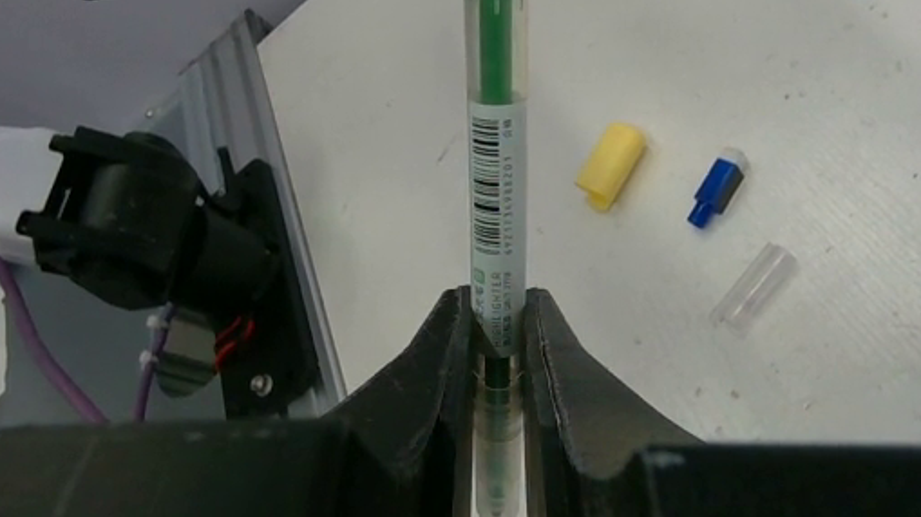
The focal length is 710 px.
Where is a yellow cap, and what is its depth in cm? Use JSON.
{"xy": [617, 154], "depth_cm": 36.3}
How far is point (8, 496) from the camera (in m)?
0.032
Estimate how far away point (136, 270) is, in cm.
38.2
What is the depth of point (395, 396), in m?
0.087
